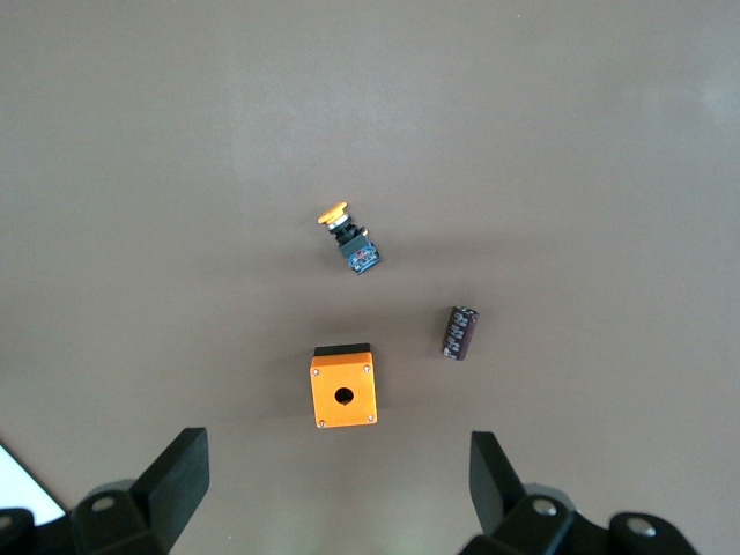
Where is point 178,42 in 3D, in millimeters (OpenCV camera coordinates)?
(-209, -255, 477)

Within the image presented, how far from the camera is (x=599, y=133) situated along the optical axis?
0.515 meters

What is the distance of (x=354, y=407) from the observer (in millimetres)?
521

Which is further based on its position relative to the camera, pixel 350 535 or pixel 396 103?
pixel 350 535

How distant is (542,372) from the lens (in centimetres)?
58.6

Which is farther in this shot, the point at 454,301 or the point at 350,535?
the point at 350,535

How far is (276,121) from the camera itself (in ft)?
1.641

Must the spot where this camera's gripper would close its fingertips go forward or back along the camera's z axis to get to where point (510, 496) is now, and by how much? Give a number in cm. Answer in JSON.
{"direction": "back", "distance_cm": 5.0}

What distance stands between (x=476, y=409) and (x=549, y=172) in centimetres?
31.6

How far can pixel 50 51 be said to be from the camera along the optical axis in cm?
47.5

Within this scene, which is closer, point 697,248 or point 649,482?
point 697,248

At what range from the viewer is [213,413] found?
0.584m

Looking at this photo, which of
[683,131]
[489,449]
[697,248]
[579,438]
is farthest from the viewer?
[579,438]

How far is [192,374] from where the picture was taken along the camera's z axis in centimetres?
56.9

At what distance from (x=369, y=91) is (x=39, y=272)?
444 millimetres

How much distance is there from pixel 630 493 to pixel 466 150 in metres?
0.539

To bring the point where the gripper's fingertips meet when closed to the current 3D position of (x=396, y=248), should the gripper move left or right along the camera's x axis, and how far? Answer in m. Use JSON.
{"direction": "right", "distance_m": 0.039}

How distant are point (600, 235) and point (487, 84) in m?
0.227

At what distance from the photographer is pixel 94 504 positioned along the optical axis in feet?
0.347

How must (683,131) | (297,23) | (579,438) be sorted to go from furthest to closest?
(579,438) > (683,131) > (297,23)

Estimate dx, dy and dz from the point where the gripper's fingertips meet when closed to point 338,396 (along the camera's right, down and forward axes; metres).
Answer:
(-0.030, 0.078, 0.364)

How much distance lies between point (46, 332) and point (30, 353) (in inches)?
1.45

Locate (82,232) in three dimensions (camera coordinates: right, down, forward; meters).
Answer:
(-0.342, -0.055, 0.522)

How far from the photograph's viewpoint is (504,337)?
0.572 m

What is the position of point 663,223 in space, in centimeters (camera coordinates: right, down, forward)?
(35.6, -6.8, 54.4)

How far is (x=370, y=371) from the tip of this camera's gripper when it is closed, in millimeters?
352

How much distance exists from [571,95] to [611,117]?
54 mm
